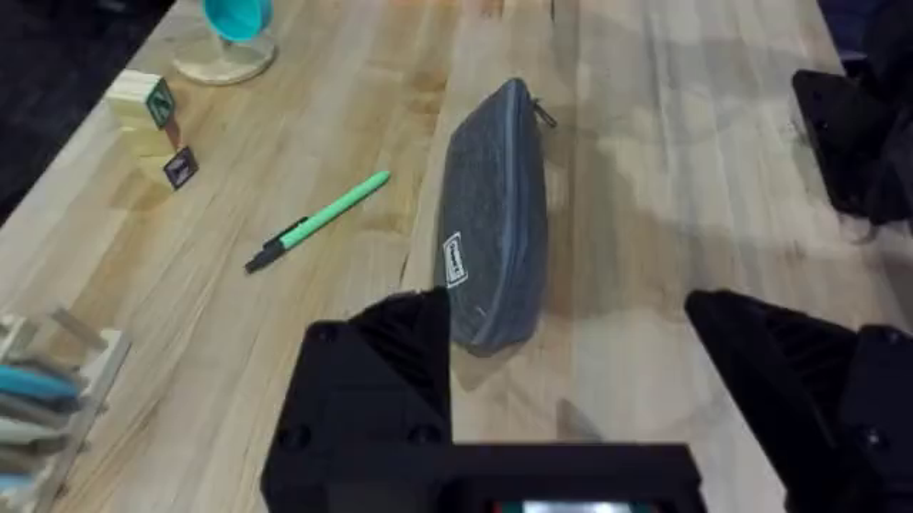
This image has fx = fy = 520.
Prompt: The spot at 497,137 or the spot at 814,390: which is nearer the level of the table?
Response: the spot at 497,137

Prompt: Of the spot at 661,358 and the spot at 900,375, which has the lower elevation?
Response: the spot at 661,358

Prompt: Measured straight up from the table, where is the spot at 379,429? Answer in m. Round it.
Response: 0.26 m

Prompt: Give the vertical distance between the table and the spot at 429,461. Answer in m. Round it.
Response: 0.27 m

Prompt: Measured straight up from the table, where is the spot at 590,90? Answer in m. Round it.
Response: 0.00 m

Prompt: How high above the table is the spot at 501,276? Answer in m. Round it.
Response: 0.07 m

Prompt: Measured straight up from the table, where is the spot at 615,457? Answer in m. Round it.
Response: 0.28 m

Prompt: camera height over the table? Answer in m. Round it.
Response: 0.35 m

